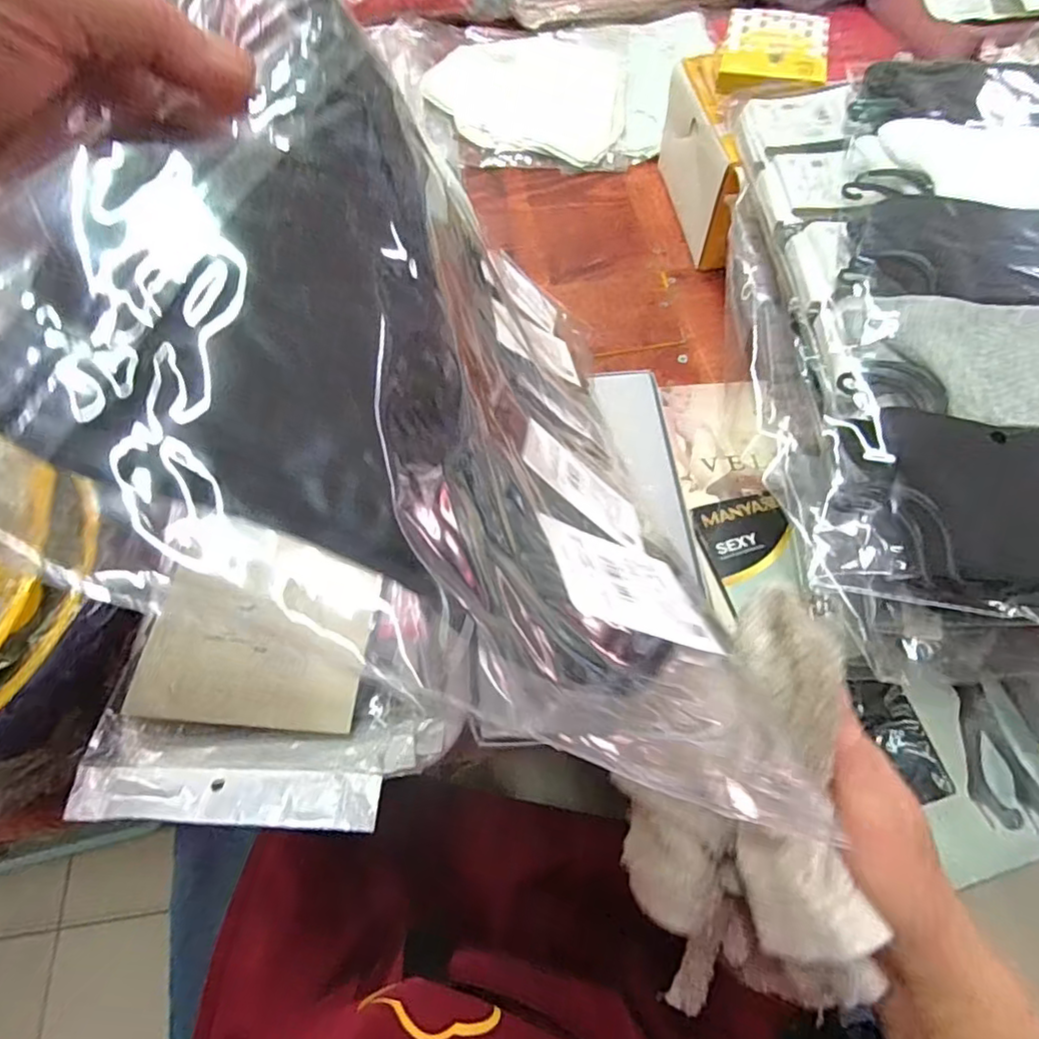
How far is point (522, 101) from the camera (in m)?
0.827
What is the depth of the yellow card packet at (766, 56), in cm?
57.9
